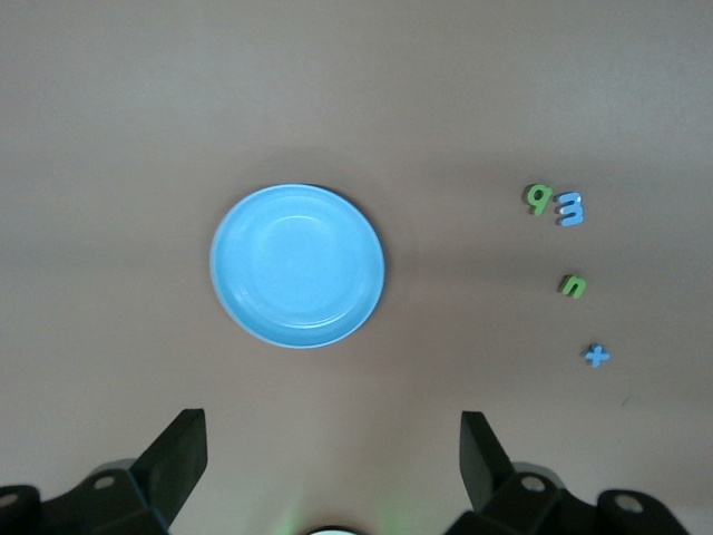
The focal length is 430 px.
(1) What's the range from the camera to the spot at pixel (x=48, y=165)? In inches, please. Leave out the unit.
Solution: 19.3
(2) depth of the spot at pixel (x=309, y=85)
In inches, please. Leave out the unit.
Solution: 18.1
(3) How far is the spot at pixel (x=630, y=253) from me, looking through this camera? In inches, please. Leave out the unit.
Solution: 20.1
(4) Depth to the spot at pixel (x=350, y=168), please. In inches, please. Leave out the unit.
Solution: 19.1
(5) Guess how far the spot at pixel (x=557, y=56) is from the lens. In inches, please. Leave out the unit.
Solution: 17.5
(6) Checking: how far is the spot at pixel (x=361, y=194) from my camera right now? In inches, please. Leave out the unit.
Solution: 19.5
